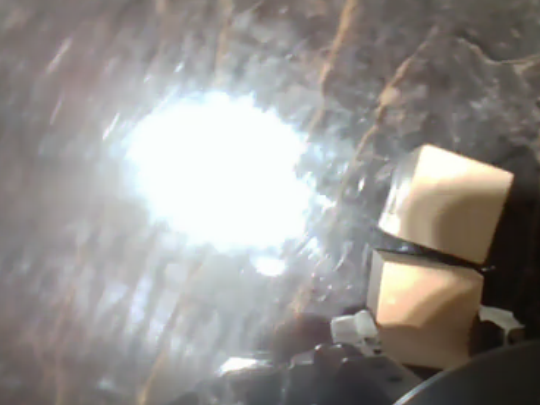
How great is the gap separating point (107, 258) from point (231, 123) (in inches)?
2.60

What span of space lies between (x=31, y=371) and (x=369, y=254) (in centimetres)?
12.8

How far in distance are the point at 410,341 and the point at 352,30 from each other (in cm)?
11.4

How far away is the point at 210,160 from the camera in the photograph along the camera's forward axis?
24.2 cm

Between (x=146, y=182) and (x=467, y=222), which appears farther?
(x=146, y=182)

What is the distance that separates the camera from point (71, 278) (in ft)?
0.806

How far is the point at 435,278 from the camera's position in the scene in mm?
192

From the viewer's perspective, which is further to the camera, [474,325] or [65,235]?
[65,235]

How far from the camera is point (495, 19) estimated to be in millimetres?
234

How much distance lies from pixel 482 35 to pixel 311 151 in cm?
7.4

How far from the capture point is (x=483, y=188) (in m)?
0.203

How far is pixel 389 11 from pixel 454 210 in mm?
80

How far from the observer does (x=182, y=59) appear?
0.243 m

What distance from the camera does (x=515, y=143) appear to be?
0.233 meters

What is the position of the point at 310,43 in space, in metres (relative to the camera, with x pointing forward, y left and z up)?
(0.239, -0.015, 0.058)

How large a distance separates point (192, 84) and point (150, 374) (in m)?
0.106

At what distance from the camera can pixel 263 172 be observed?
24.0 cm

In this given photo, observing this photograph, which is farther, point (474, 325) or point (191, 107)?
point (191, 107)

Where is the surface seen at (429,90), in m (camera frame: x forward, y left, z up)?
(0.235, -0.057, 0.040)

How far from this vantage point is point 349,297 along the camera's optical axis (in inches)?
9.36

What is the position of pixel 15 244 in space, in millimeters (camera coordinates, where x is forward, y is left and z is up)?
(247, 92, -15)
